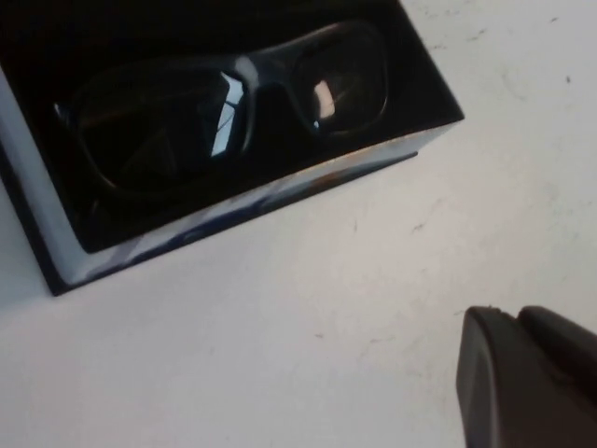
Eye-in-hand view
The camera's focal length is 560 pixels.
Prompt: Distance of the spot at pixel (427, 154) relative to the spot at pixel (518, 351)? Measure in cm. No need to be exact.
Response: ~18 centimetres

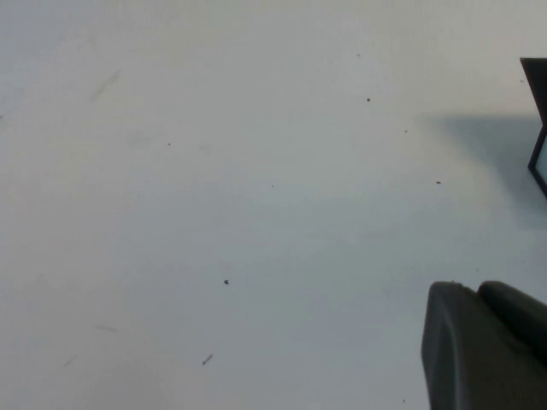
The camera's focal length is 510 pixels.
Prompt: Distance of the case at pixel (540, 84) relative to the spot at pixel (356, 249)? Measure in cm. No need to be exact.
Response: ~17 centimetres

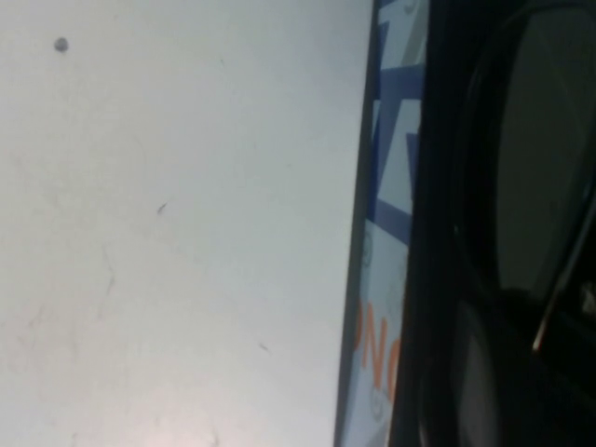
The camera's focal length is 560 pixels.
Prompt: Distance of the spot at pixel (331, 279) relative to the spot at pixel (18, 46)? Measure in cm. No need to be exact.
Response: ~10 centimetres

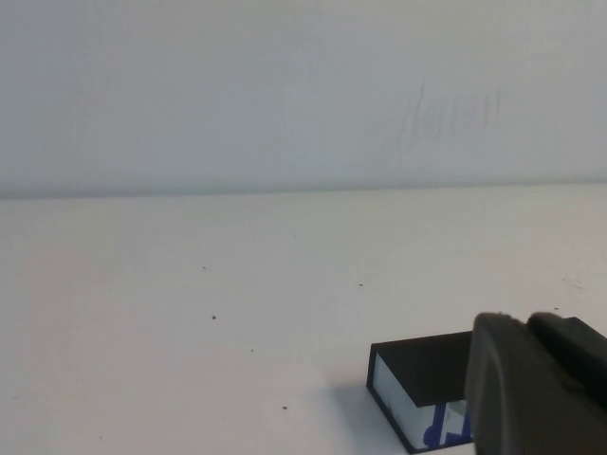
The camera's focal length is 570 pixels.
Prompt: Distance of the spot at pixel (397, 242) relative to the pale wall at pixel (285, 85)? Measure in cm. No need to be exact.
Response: ~23 centimetres

